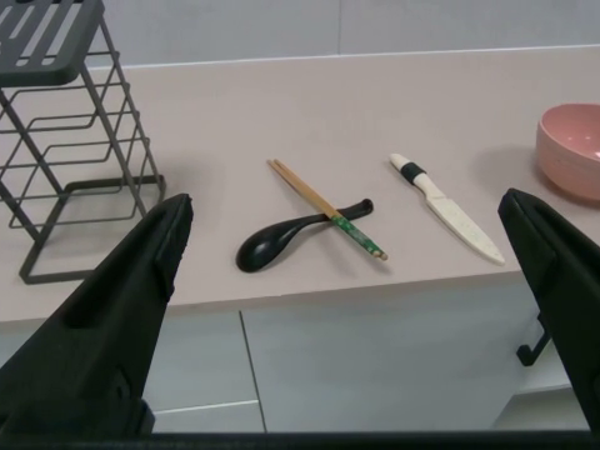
- Please report the distance between the lens and the surface at (169, 230). (Unit: cm) Answer in a sentence.
- From the look of it, the surface at (169, 230) is 11.1 centimeters from the camera.
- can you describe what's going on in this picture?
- two black gripper fingers reach in over a pale countertop. a black spoon with a pair of chopsticks across it sits near the middle, with a white knife to the right. there's a dark wire rack on the left and a pink bowl at the right edge.
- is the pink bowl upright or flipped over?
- it's upright
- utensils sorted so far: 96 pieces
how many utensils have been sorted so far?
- 96 pieces have been sorted so far.
- Find the depth of the white knife @ (449, 209). (Unit: cm) Answer in a sentence.
- The camera is separated from the white knife @ (449, 209) by 44.8 centimeters.
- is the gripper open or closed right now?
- the gripper is open, with its two fingers spread wide apart.
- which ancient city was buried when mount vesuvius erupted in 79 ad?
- pompeii was buried by that eruption, along with nearby towns like herculaneum.
